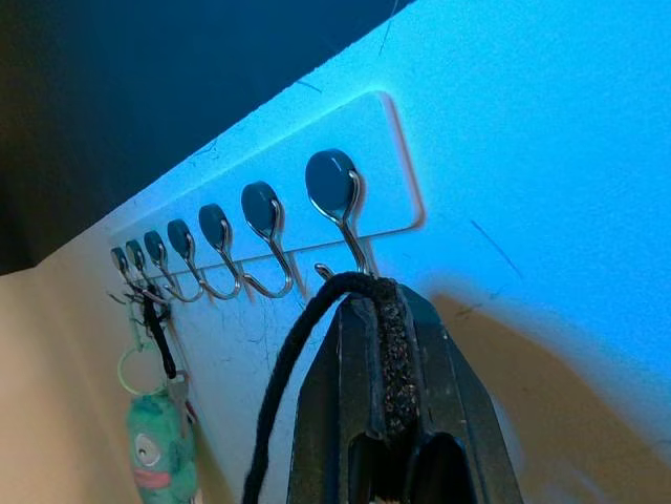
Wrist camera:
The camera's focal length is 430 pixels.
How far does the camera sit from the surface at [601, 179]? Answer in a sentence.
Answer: Seen from the camera, the surface at [601, 179] lies at a depth of 8.1 cm.
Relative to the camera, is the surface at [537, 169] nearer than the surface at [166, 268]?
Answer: Yep.
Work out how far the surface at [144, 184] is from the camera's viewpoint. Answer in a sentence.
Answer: Looking through the camera, the surface at [144, 184] is about 23.4 cm away.
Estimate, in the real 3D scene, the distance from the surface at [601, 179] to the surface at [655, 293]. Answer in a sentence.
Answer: The distance separating the surface at [601, 179] and the surface at [655, 293] is roughly 2.5 cm.
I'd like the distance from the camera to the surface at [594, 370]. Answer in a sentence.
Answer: The depth of the surface at [594, 370] is 9.4 cm.
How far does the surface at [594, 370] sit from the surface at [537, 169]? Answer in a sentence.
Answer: Between the surface at [537, 169] and the surface at [594, 370], the distance is 4.7 cm.
